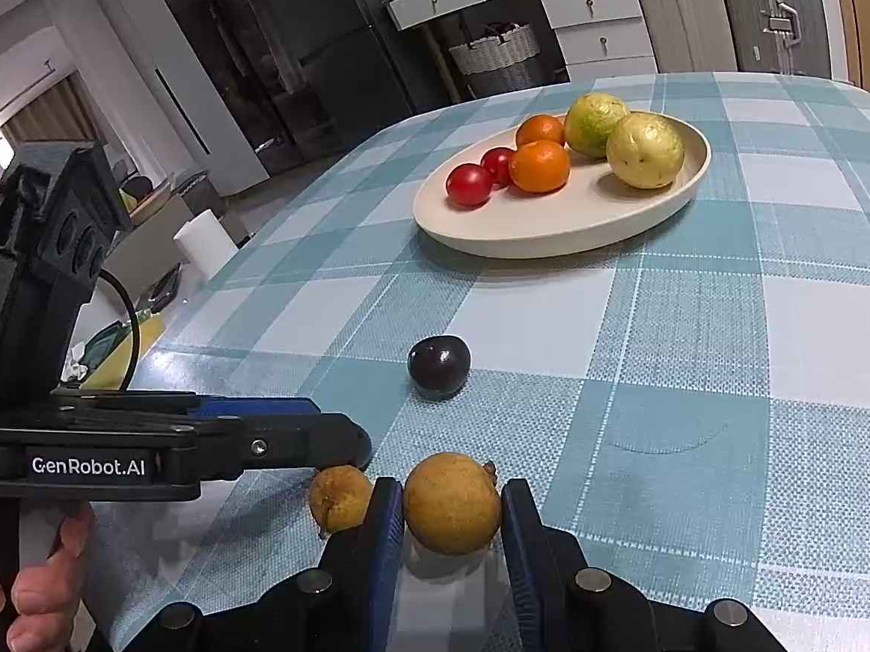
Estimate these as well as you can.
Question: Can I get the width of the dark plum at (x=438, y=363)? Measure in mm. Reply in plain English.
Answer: The estimated width of the dark plum at (x=438, y=363) is 27 mm.

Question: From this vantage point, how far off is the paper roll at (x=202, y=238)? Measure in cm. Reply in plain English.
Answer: The paper roll at (x=202, y=238) sits 61.3 cm from the camera.

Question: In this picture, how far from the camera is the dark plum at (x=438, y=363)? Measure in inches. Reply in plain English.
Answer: From the lens, the dark plum at (x=438, y=363) is about 7.6 in away.

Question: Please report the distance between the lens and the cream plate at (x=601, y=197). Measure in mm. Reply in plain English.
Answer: The estimated depth of the cream plate at (x=601, y=197) from the camera is 266 mm.

